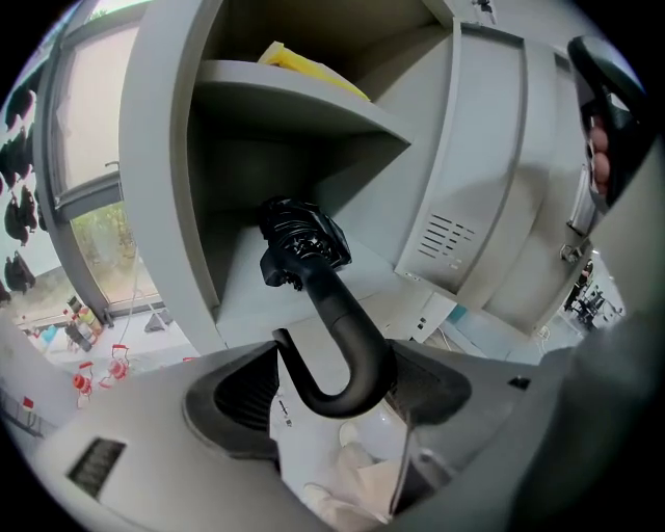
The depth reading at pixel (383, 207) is 26.1 cm.
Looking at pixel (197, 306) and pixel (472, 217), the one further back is pixel (472, 217).
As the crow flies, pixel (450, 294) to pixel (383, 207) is 18.1 cm.
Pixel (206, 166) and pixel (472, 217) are 55.8 cm apart.
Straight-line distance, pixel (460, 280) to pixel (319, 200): 38.5 cm.
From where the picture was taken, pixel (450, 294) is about 20.1 cm away.
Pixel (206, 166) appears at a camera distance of 29.6 cm.
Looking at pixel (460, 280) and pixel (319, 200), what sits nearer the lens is pixel (460, 280).
